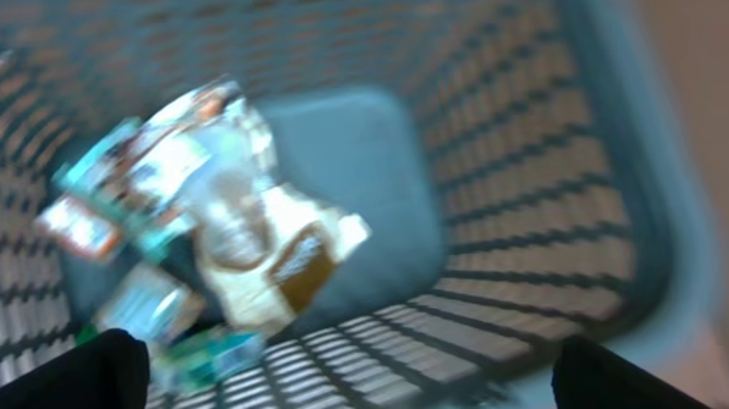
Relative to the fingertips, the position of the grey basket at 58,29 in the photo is higher.
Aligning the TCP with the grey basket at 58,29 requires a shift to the left.
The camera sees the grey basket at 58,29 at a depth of 29.5 cm.
